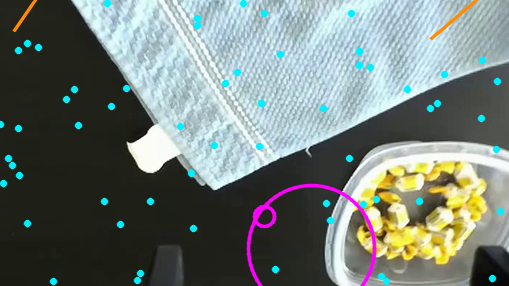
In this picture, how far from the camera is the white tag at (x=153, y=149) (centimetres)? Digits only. 47.4
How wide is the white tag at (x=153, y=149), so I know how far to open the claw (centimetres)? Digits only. 3.8
